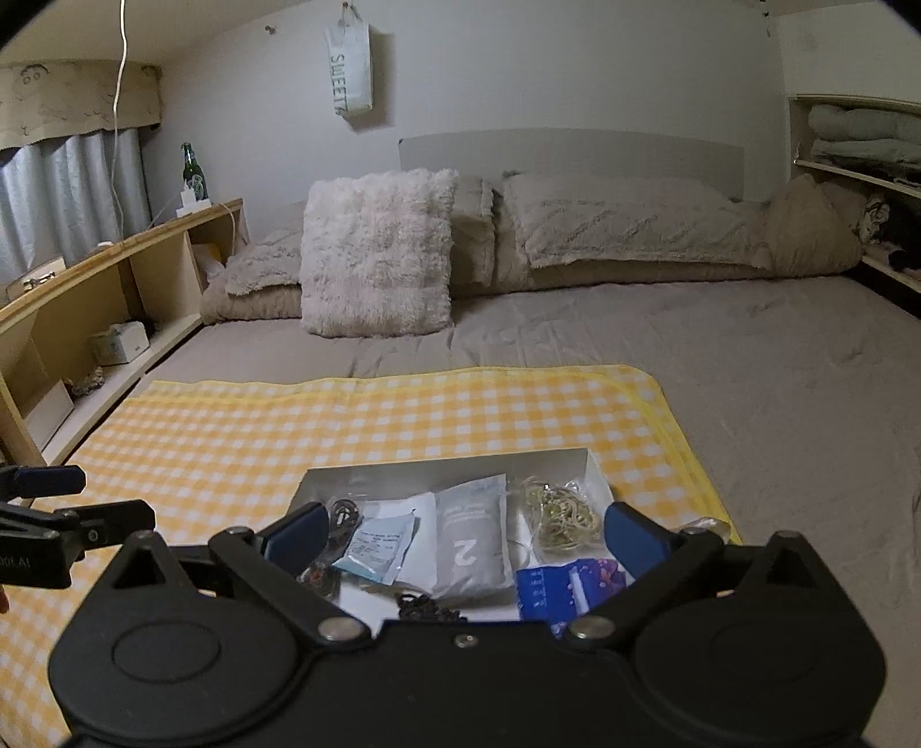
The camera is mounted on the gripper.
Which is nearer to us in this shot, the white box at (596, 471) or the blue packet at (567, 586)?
the blue packet
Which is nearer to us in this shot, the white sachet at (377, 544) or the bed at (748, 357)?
the white sachet
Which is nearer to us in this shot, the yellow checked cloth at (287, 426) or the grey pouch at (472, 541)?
the grey pouch
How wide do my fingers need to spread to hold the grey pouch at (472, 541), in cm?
7 cm
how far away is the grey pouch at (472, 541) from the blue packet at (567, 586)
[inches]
4 in
